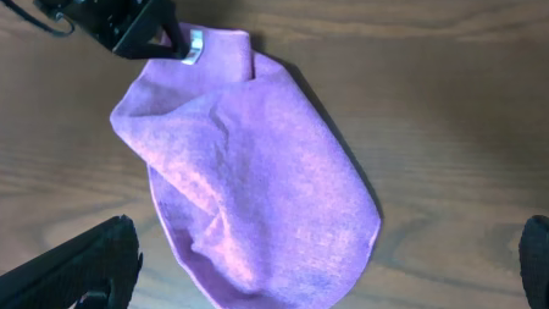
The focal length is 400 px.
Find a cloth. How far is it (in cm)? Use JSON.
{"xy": [266, 208], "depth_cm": 34.1}
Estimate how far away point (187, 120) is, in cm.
34.3
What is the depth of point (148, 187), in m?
0.381
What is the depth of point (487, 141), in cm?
36.6
